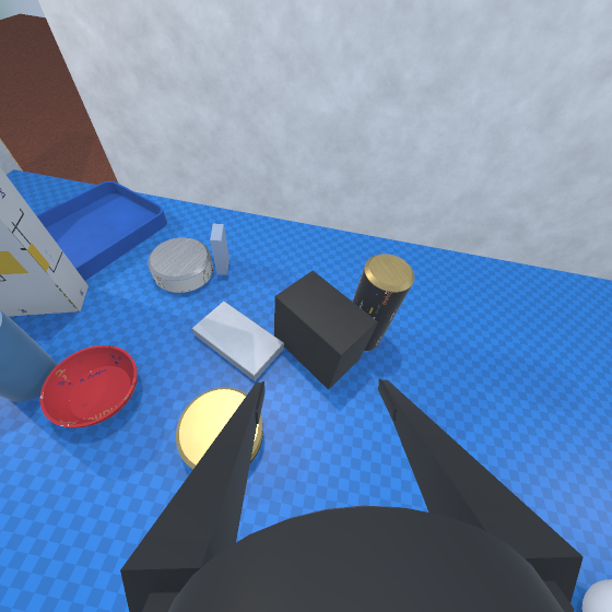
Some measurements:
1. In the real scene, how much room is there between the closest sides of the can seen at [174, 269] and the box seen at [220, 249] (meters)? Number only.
0.006
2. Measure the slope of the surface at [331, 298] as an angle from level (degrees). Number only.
0
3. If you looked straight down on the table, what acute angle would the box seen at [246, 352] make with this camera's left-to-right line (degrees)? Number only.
36
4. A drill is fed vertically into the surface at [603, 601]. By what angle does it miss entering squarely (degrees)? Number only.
77
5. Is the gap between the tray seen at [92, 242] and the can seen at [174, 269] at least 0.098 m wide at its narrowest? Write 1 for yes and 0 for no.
0
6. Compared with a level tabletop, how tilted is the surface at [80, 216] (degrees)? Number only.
1
